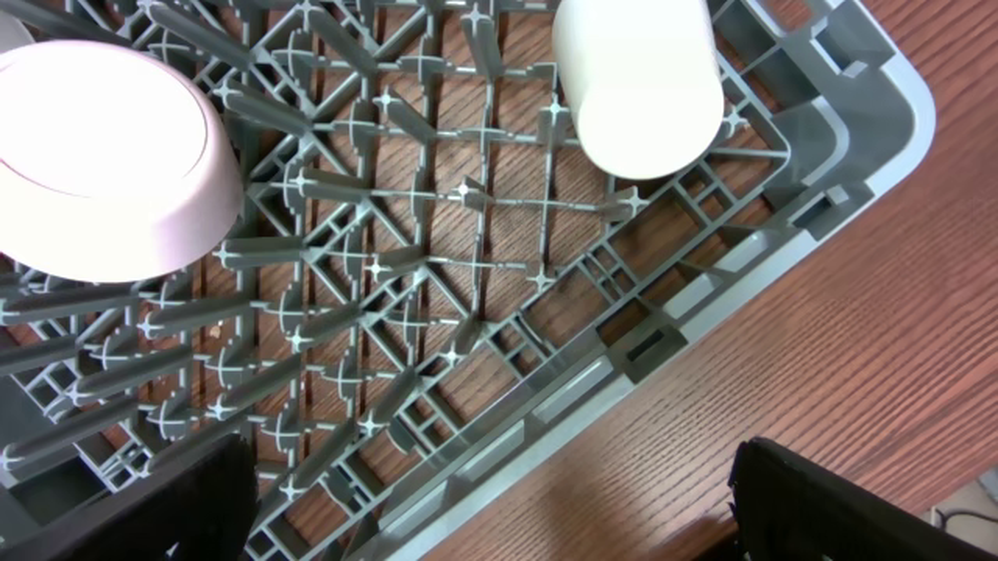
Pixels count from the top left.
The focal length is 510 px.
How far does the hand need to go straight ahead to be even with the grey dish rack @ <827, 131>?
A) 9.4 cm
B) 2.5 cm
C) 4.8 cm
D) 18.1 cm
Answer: D
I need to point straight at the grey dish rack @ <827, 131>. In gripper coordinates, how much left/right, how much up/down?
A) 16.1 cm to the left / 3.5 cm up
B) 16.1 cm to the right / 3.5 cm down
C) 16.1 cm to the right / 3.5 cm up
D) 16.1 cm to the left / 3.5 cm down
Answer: C
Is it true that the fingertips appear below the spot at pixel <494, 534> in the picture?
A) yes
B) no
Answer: B
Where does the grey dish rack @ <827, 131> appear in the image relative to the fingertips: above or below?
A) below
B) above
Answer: B
